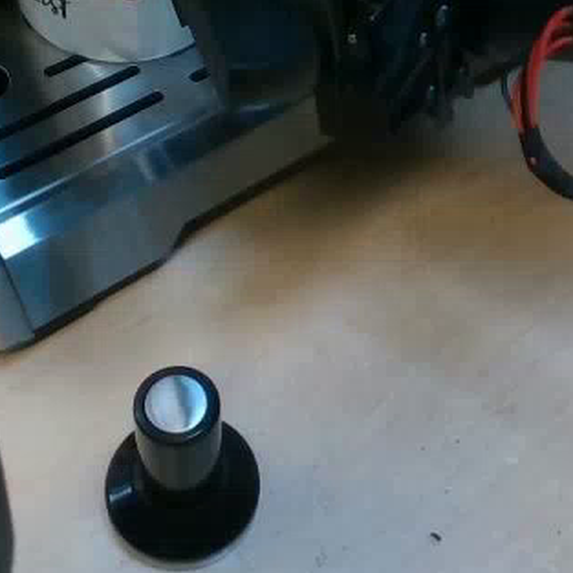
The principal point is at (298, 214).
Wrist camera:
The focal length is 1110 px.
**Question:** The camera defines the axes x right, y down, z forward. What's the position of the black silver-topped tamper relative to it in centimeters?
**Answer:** -3.4, 7.2, 31.8

